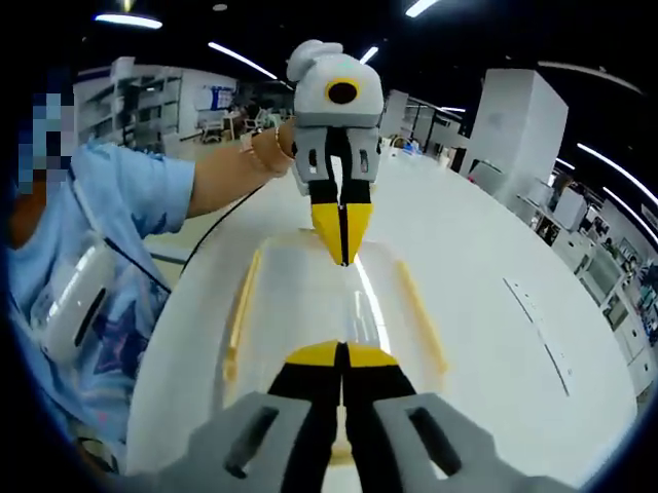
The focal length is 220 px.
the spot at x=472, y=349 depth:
21.9 centimetres
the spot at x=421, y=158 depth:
141.7 centimetres
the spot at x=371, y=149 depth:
18.0 centimetres
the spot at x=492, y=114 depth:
214.5 centimetres
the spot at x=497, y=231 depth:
57.4 centimetres
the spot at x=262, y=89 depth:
435.8 centimetres
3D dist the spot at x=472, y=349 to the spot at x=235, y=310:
29.3 centimetres
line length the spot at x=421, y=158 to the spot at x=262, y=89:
538.6 centimetres
